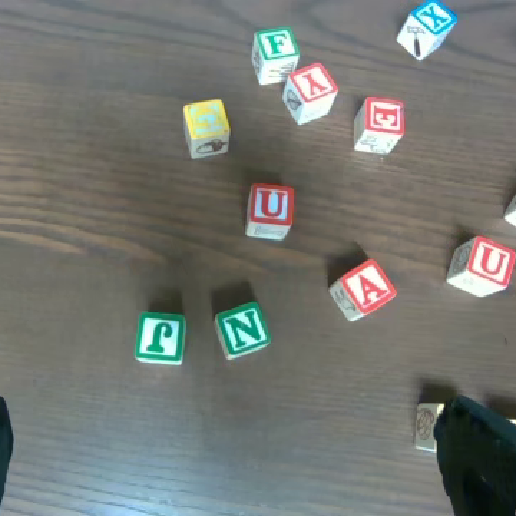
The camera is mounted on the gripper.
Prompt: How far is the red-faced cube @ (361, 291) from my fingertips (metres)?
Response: around 0.242 m

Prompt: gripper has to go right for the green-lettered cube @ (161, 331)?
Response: no

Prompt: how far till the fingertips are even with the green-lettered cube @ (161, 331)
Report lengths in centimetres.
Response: around 17.9 cm

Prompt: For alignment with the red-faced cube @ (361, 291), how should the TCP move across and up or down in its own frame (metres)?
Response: right: 0.097 m, then down: 0.087 m

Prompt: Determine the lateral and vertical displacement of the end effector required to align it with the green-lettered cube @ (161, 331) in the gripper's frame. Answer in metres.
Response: left: 0.038 m, then down: 0.103 m

